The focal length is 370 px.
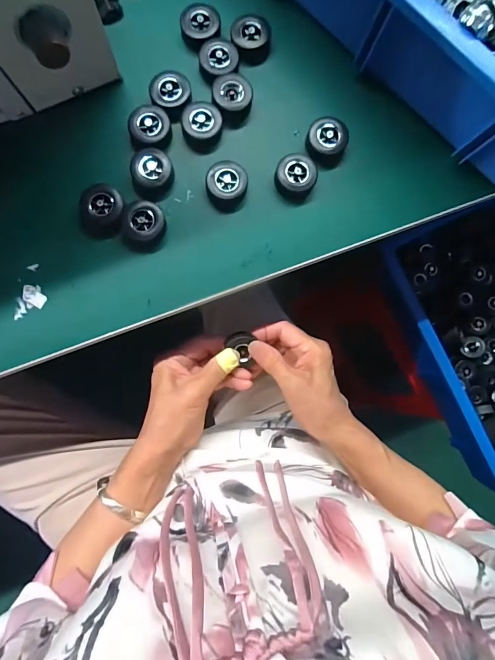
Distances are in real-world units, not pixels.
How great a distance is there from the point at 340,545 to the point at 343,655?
74 mm

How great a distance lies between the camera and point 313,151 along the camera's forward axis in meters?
0.34

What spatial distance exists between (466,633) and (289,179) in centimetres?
33.2

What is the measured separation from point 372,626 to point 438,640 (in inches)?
1.33

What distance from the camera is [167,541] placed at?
29.0 cm

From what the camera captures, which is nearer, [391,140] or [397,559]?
[397,559]

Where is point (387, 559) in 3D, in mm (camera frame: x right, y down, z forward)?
(94, 153, 263)

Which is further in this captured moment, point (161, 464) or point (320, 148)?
point (161, 464)

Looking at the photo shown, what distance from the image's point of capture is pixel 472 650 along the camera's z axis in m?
0.21

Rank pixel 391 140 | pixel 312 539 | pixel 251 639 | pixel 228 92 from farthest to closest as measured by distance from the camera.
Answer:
pixel 391 140 > pixel 228 92 > pixel 312 539 > pixel 251 639

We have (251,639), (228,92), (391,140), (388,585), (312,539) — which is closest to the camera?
(251,639)

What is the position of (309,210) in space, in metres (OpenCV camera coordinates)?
(0.068, -0.133, 0.402)

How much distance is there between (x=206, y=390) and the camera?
0.38 m

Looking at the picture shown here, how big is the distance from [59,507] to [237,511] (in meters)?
0.25

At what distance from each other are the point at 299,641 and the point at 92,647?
129 millimetres

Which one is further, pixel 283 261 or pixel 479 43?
pixel 283 261

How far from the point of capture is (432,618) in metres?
0.22

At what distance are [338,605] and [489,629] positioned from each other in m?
0.08

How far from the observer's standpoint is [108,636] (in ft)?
0.79

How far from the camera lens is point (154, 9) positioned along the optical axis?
0.35 metres

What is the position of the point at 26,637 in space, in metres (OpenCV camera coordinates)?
(-0.166, 0.230, 0.292)

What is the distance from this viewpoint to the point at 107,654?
23.1 centimetres

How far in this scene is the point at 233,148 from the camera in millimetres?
353
